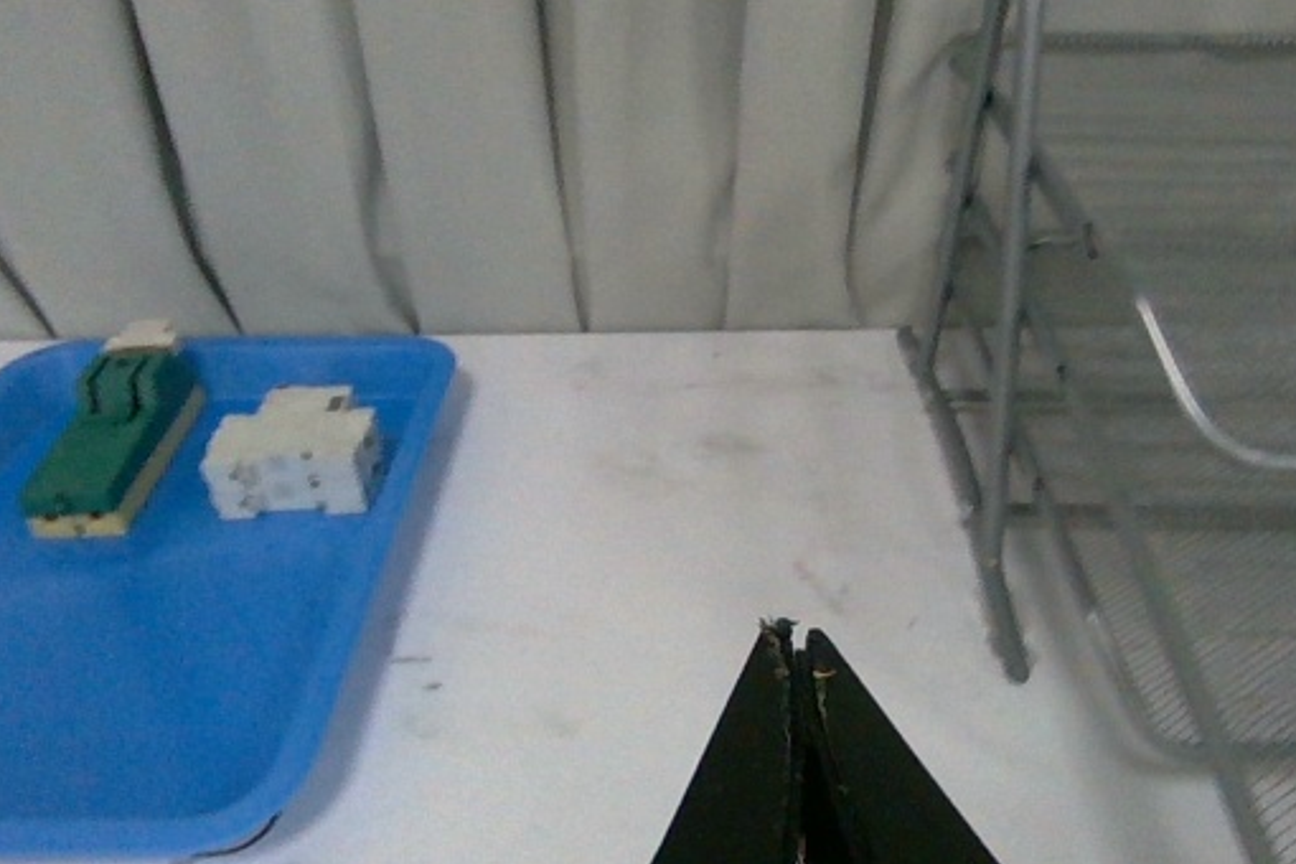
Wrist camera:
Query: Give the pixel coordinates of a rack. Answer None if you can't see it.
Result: column 1015, row 423
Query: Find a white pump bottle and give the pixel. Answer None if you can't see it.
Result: None
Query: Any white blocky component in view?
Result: Yes.
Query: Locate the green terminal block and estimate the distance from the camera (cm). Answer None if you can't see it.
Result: column 105, row 440, 51.5 centimeters
